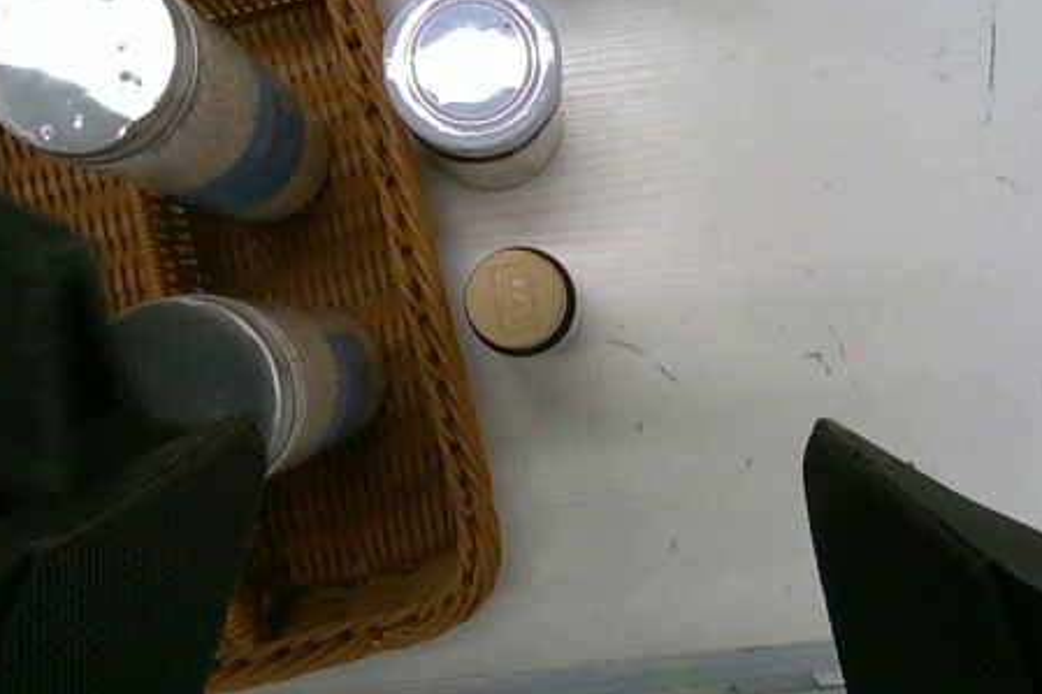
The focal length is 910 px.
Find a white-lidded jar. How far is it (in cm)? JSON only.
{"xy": [472, 56], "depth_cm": 30.6}
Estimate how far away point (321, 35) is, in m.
0.395
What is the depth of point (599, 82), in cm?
40.2
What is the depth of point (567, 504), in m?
0.405
